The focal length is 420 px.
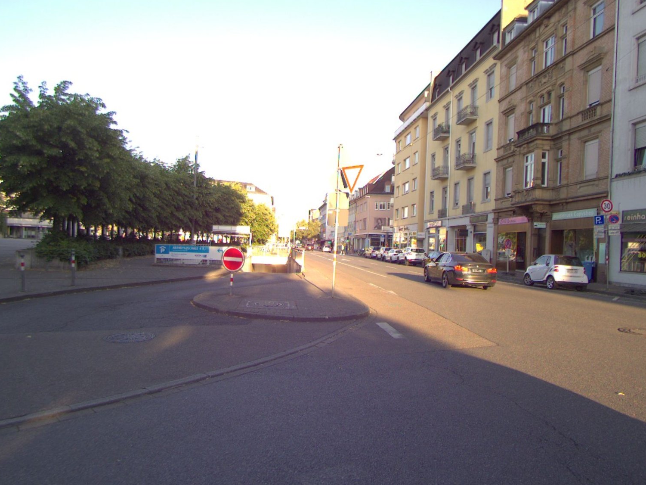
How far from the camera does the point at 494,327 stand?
8.20m

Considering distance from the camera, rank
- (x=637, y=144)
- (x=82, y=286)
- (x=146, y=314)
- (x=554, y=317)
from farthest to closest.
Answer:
(x=637, y=144)
(x=82, y=286)
(x=554, y=317)
(x=146, y=314)

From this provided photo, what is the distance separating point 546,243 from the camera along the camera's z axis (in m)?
26.7

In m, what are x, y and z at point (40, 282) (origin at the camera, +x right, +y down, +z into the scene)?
(-8.17, 1.12, 11.83)

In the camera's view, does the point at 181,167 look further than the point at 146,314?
Yes

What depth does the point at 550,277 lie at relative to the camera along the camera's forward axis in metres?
19.5

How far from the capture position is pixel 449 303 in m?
11.3

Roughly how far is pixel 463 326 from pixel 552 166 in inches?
877

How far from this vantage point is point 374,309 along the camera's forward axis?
10383mm

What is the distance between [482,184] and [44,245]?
31476 mm

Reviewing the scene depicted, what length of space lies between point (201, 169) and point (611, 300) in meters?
35.5

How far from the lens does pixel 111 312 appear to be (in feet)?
27.0

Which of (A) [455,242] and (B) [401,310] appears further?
(A) [455,242]

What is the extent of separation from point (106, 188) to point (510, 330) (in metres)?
16.2

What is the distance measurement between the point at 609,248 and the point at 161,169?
31.6 m

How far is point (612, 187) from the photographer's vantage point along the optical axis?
71.8 feet

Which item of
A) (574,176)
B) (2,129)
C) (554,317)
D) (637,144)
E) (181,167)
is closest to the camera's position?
(554,317)

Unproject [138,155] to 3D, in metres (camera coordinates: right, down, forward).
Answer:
(-13.67, -6.15, 30.67)

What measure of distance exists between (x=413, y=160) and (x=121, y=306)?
48946 millimetres

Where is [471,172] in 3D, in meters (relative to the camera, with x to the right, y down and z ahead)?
(12.78, -5.85, 37.50)

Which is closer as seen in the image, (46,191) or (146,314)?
(146,314)

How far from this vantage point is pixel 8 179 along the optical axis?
1463 centimetres

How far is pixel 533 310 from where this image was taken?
34.1ft
